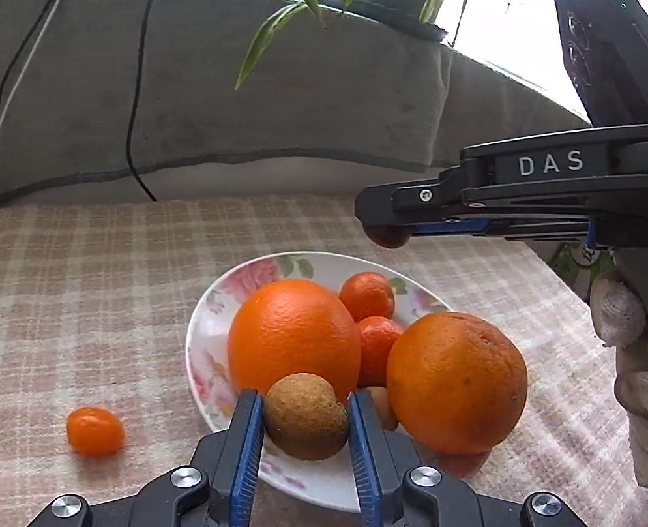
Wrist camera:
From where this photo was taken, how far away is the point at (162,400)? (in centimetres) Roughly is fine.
About 19 cm from the camera.
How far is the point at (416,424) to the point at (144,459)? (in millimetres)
Estimated: 128 mm.
